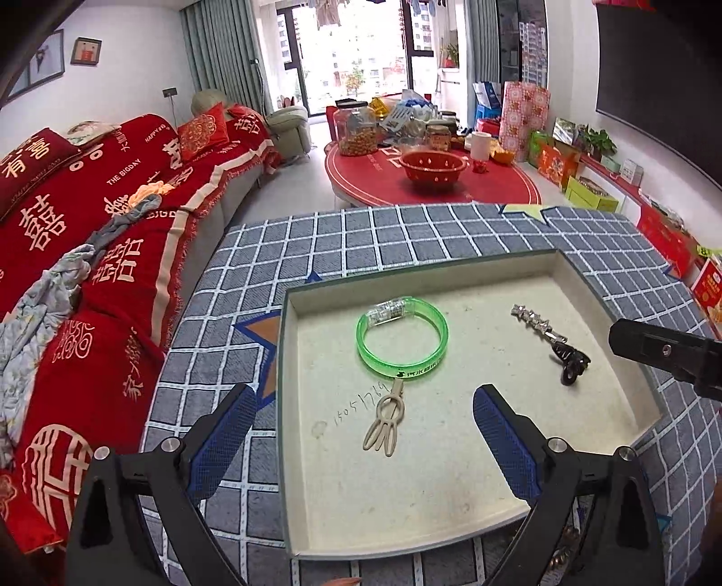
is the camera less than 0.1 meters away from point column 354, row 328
No
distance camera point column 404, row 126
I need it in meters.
0.956 meters
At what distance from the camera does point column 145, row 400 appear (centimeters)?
55.8 centimeters
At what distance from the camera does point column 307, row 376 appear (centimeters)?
21.8 centimeters
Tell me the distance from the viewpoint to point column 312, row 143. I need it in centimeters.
273.8 centimeters
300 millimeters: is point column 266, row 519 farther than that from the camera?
No
